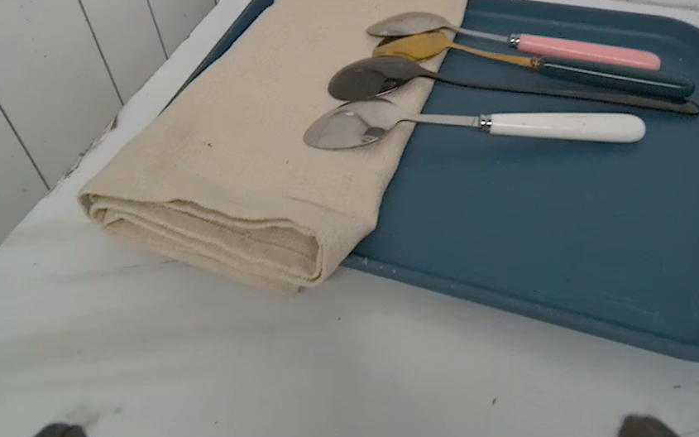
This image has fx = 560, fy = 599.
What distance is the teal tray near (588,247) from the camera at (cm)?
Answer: 27.1 cm
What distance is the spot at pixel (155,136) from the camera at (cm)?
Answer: 28.8 cm
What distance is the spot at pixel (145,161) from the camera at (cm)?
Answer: 27.6 cm
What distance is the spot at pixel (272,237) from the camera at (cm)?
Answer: 25.6 cm
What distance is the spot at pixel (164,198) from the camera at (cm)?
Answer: 26.1 cm
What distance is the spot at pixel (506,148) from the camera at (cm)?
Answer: 30.7 cm
